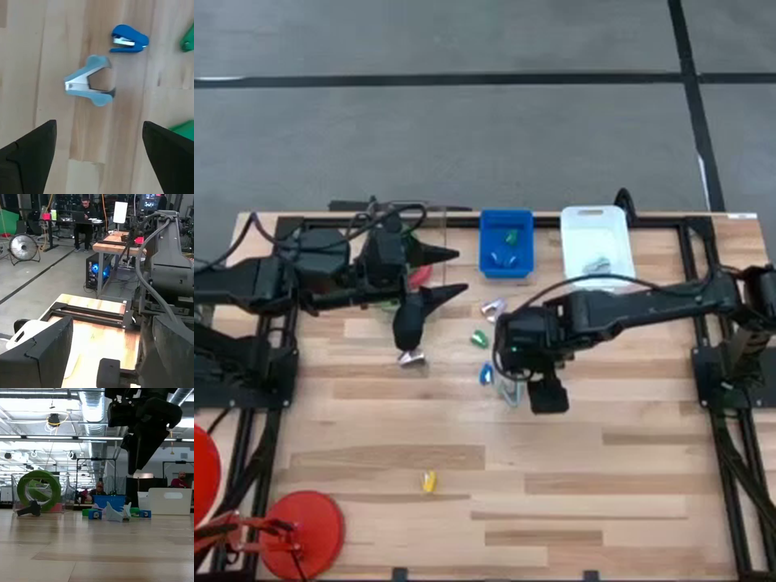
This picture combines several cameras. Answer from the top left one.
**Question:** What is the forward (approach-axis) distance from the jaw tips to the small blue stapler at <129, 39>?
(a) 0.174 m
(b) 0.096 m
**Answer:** b

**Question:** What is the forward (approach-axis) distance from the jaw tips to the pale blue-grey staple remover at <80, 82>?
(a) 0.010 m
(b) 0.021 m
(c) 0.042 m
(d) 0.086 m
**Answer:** d

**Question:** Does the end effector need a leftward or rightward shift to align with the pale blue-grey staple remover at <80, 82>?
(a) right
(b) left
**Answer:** b

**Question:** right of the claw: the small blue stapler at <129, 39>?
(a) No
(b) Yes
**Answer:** b

